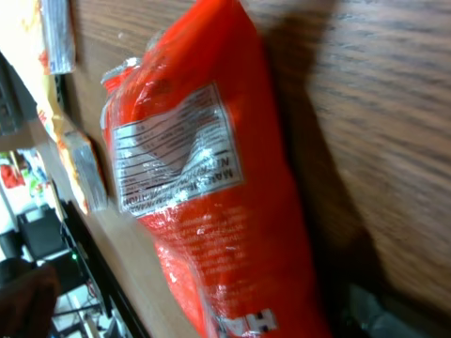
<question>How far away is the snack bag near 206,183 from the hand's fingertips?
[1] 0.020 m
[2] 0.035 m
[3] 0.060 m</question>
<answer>2</answer>
